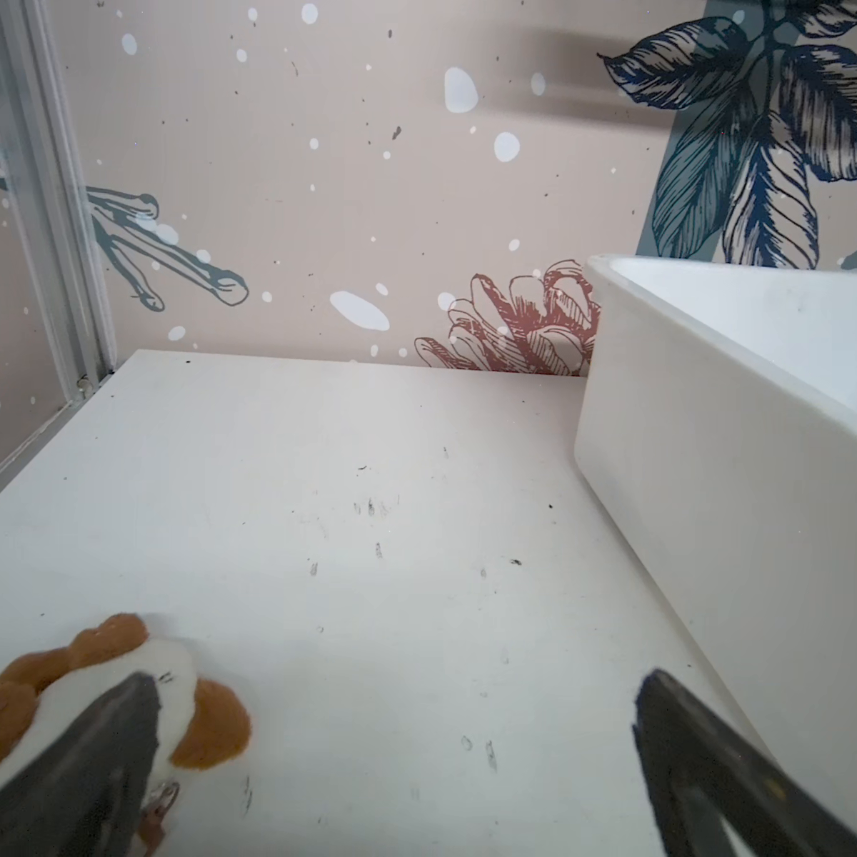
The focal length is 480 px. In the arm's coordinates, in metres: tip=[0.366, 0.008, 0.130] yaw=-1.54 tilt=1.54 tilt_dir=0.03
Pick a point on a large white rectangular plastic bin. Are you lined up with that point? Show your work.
Large white rectangular plastic bin: pixel (752, 555)
Spot straight below the gripper: below the picture
Error right in the picture ≈ 0.155 m
Error up in the picture ≈ 0.091 m
Picture right, in the arm's axes = (cos(yaw), sin(yaw)) = (cos(-1.54), sin(-1.54)) = (0.031, -1.000)
Picture up, in the arm's axes = (-sin(yaw), cos(yaw)) = (1.000, 0.031)
Move = error right × picture right + error up × picture up = 0.155 × (0.031, -1.000) + 0.091 × (1.000, 0.031) = (0.096, -0.152) m
New position = tip + move = (0.366, 0.008) + (0.096, -0.152) = (0.462, -0.144) m
Length of the move = √(0.096² + (-0.152)²) = 0.180 m
Lined up (within 0.02 m)? 0.180 ≥ 0.02, so no
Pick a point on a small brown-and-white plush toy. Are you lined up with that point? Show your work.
Small brown-and-white plush toy: pixel (68, 683)
Spot straight below the gripper: below the picture
Error right in the picture ≈ -0.113 m
Error up in the picture ≈ 0.057 m
Picture right, in the arm's axes = (cos(yaw), sin(yaw)) = (cos(-1.54), sin(-1.54)) = (0.031, -1.000)
Picture up, in the arm's axes = (-sin(yaw), cos(yaw)) = (1.000, 0.031)
Move = error right × picture right + error up × picture up = -0.113 × (0.031, -1.000) + 0.057 × (1.000, 0.031) = (0.053, 0.115) m
New position = tip + move = (0.366, 0.008) + (0.053, 0.115) = (0.419, 0.123) m
Length of the move = √(0.053² + 0.115²) = 0.127 m
Lined up (within 0.02 m)? 0.127 ≥ 0.02, so no
